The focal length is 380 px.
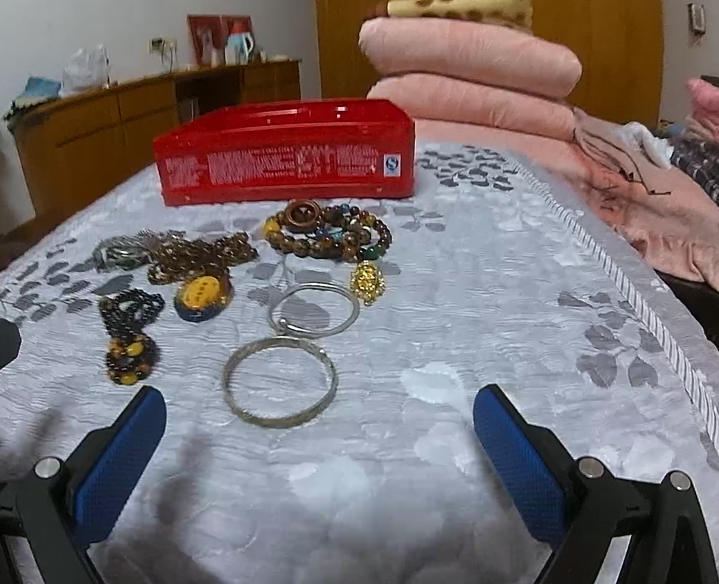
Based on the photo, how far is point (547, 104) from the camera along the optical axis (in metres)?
0.858

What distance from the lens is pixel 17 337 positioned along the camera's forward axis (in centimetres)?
10.3

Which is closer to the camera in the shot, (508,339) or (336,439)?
(336,439)

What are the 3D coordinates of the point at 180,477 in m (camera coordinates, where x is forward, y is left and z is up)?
(0.108, 0.060, -0.065)

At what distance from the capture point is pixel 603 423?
127 mm

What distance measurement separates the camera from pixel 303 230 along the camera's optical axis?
10.64 inches

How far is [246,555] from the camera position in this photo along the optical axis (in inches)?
3.46

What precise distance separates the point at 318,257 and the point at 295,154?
11.7 cm

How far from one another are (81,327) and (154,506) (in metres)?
0.132

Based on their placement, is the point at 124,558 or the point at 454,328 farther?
the point at 454,328

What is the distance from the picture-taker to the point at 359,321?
7.40 inches

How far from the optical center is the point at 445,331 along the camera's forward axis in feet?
0.594

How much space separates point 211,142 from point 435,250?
0.693 feet

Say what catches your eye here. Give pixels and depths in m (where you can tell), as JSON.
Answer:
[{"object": "gold pendant", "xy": [367, 282], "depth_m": 0.210}, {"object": "yellow-and-blue pendant", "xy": [203, 298], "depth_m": 0.191}, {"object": "red box", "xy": [285, 161], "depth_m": 0.305}, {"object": "black bead strand", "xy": [130, 325]}]

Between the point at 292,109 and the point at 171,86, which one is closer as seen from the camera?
the point at 292,109

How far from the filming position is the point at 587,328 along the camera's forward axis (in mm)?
177

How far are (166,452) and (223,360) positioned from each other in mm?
54

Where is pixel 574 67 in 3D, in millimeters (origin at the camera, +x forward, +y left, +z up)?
(752, -601, 593)
